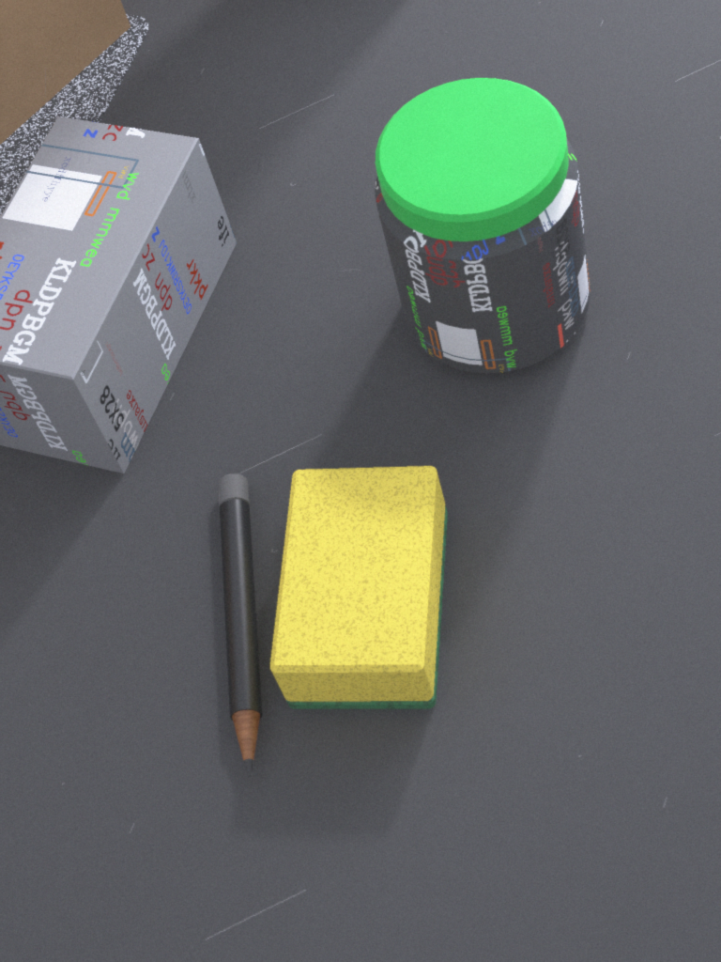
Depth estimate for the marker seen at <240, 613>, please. 66 cm.
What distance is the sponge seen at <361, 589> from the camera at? 63 cm.
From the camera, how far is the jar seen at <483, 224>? 64 cm.
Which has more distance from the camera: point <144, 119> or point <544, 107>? Point <144, 119>.
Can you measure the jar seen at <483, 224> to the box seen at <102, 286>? 16 cm.
